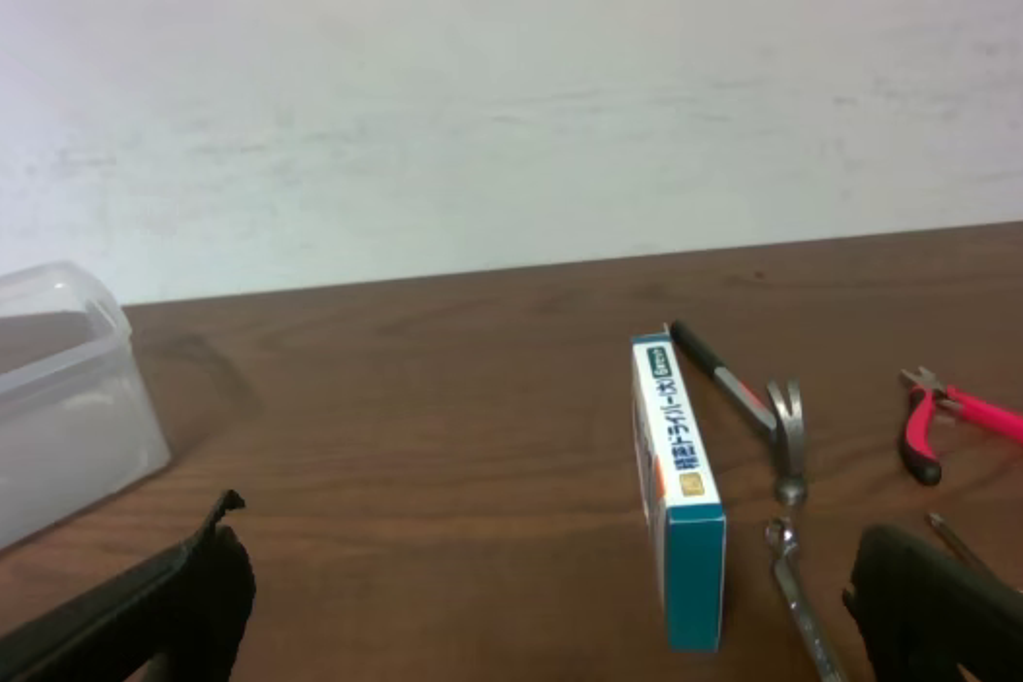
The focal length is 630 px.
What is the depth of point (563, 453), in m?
0.375
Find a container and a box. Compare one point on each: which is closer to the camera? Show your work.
Container: at (43, 426), depth: about 33.4 cm
Box: at (682, 506), depth: about 22.6 cm
Compare the depths: 22.6 < 33.4
Closer to the camera: box
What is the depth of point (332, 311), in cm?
57.2
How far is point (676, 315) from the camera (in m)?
0.508
